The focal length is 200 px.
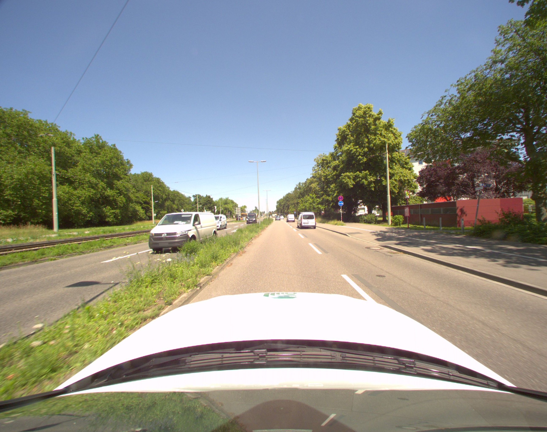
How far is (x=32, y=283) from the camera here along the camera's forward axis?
17.5 feet

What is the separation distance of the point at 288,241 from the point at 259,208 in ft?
52.0

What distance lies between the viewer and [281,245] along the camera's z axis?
10.5 metres

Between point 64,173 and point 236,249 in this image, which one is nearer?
point 236,249

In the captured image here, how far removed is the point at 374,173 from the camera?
28175mm

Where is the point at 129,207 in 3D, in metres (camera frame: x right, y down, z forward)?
(-38.45, -1.75, 53.11)

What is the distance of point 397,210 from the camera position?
27354 mm

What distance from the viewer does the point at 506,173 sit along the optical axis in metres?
11.2

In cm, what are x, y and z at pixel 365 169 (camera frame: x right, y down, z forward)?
(1247, -631, 2906)

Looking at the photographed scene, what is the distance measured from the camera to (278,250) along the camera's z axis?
9.03 metres

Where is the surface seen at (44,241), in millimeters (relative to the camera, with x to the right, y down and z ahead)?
(-17893, 2049, 15696)

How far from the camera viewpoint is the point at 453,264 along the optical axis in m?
5.76

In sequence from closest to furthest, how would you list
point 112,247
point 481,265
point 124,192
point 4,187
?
point 481,265
point 112,247
point 4,187
point 124,192

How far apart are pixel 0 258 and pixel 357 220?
30.9m

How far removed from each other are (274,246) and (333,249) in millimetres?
2831

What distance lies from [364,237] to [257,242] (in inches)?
271

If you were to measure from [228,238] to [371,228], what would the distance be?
14310mm

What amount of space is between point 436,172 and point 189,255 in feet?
134

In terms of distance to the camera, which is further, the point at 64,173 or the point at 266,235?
the point at 64,173

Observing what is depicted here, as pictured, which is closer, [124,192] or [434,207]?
[434,207]

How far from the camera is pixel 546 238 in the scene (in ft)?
25.3

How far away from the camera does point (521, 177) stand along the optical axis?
10789mm

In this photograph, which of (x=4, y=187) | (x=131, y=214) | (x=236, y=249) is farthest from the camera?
(x=131, y=214)
